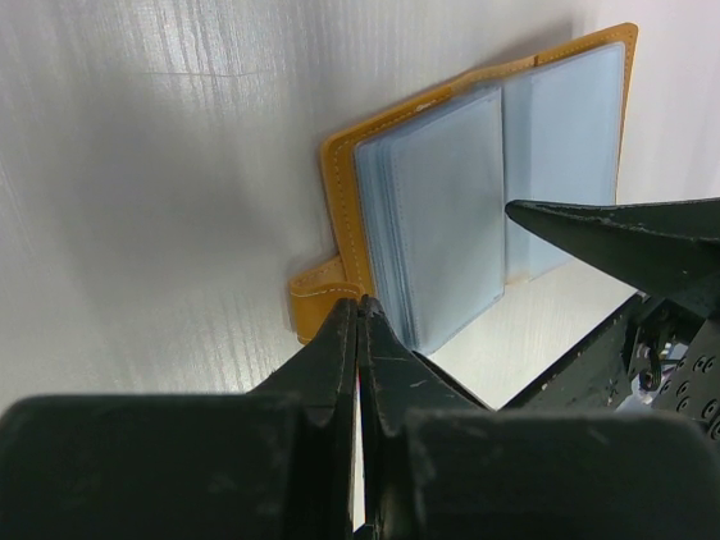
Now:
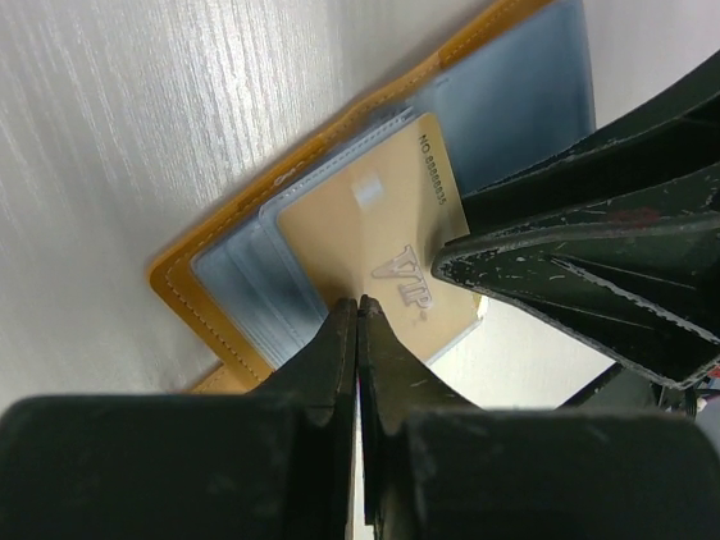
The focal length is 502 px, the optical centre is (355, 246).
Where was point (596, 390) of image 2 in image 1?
[578, 354]
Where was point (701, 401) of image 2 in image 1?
[659, 375]
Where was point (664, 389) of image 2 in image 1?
[632, 357]
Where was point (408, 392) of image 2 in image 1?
on the gripper
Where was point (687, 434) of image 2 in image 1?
on the gripper
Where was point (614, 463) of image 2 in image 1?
on the gripper
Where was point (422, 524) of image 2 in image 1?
on the gripper
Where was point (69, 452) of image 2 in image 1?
on the gripper
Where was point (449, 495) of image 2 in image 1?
on the gripper
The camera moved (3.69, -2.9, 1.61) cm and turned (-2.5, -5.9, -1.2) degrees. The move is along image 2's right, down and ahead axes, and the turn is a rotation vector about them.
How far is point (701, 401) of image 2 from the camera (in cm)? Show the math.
In image 1: (659, 375)
Lens distortion: small
Corrected for the turn = (659, 375) rotated by (2.5, 5.9, 1.2) degrees = (728, 367)
Shift in y = 367 - 401 = -34 px
Pixels from centre = 367 - 246 = 121 px
Depth = (focal length * move down - pixels from centre * move ahead) / shift = (502 * (-2.9) - 121 * 1.61) / (-34) = (-1455.8 - 194.81) / (-34) = -1650.61 / (-34) = 48.5 cm
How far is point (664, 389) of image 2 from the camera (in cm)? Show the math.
In image 1: (632, 357)
Lens distortion: small
Corrected for the turn = (632, 357) rotated by (2.5, 5.9, 1.2) degrees = (698, 347)
Shift in y = 347 - 389 = -42 px
Pixels from centre = 347 - 246 = 101 px
Depth = (focal length * move down - pixels from centre * move ahead) / shift = (502 * (-2.9) - 101 * 1.61) / (-42) = (-1455.8 - 162.61) / (-42) = -1618.41 / (-42) = 38.5 cm
